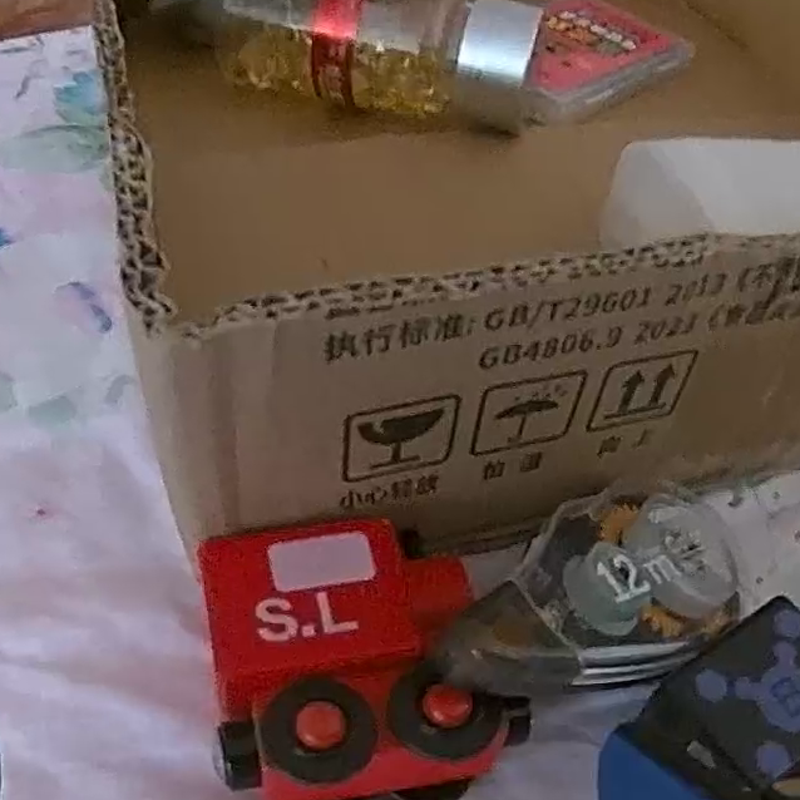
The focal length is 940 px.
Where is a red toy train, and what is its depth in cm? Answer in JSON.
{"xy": [334, 700], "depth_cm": 14.7}
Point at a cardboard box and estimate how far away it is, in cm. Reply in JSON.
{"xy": [375, 315], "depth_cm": 13.1}
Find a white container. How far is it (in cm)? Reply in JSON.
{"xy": [675, 186], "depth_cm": 18.6}
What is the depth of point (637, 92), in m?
0.280
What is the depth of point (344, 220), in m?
0.233
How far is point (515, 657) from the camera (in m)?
0.138
